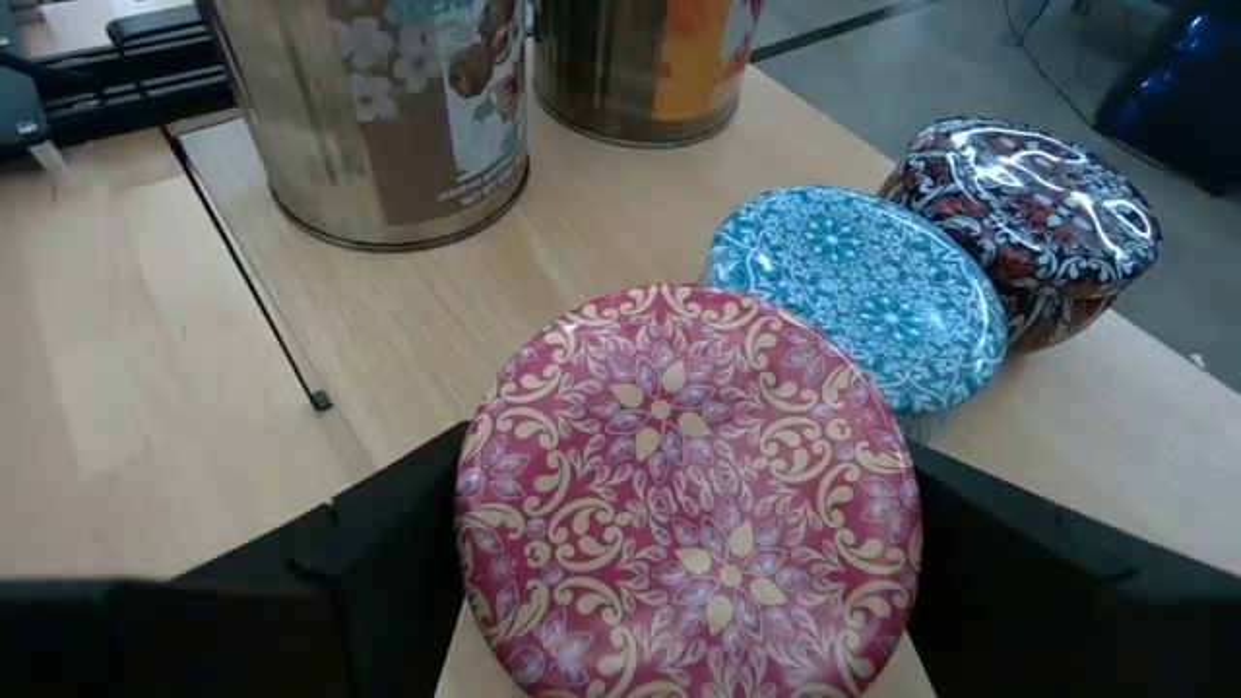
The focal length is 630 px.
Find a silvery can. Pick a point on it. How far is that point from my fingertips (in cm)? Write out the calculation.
Where the fingertips would meet: at (678, 456), depth: about 10.9 cm
Silvery can: at (377, 80), depth: about 13.8 cm
Forward = object depth - fingertip depth = 13.8 - 10.9 = 2.9 cm
Right of the fingertips: about -6.3 cm
Down from the fingertips: about -7.8 cm
Total distance = sqrt(forward^2 + right^2 + down^2) = sqrt(2.9^2 + (-6.3)^2 + (-7.8)^2) = 10.4 cm
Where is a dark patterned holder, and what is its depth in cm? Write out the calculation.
Location: (1053, 222)
Edges: (948, 121), (1106, 307)
Size in the image = sqrt((1106 - 948)^2 + (307 - 121)^2) = 244 px
Actual size: about 6.0 cm
Depth = focal length * actual size / size in the image = 630 * 6.0 / 244 = 15.5 cm
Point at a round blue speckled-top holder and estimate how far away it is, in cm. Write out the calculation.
Location: (821, 249)
Edges: (749, 200), (987, 383)
Size in the image = sqrt((987 - 749)^2 + (383 - 200)^2) = 300 px
Actual size: about 6.0 cm
Depth = focal length * actual size / size in the image = 630 * 6.0 / 300 = 12.6 cm
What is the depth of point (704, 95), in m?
0.20
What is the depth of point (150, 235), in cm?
35.8
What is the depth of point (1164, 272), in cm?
170.6
